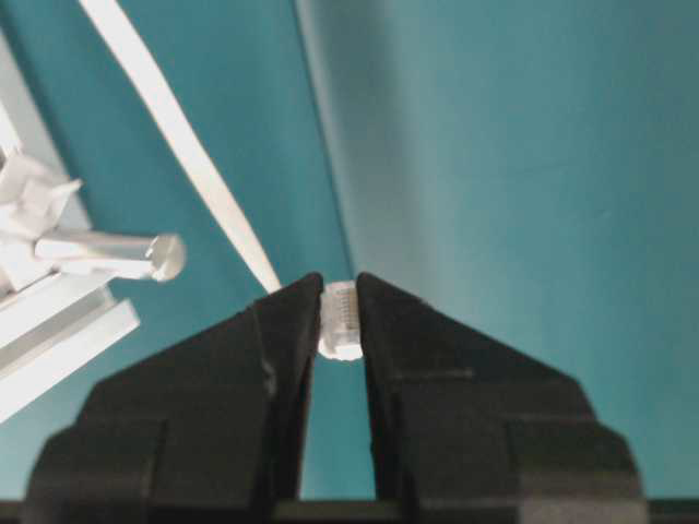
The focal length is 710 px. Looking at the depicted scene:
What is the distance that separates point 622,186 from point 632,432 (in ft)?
0.423

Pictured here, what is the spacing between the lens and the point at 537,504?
0.068 metres

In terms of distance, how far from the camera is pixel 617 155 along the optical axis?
30.7 cm

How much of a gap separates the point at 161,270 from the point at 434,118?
193mm

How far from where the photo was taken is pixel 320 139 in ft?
1.145

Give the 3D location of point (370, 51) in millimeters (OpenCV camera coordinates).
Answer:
(12, -104, 334)

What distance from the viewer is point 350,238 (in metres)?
0.367

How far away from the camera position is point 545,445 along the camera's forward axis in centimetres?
7.4

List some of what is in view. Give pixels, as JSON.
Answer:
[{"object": "cable", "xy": [180, 147]}]

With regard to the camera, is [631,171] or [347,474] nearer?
[631,171]

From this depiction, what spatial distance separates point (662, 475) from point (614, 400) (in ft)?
0.157

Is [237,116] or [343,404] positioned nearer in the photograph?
[237,116]

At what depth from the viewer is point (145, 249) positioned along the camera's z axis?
17.6 cm

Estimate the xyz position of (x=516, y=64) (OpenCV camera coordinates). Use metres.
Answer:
(0.074, -0.090, 0.309)

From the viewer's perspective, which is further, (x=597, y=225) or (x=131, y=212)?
(x=597, y=225)

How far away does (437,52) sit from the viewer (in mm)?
321

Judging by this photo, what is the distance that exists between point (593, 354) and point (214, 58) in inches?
8.85

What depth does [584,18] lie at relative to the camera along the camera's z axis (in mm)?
291
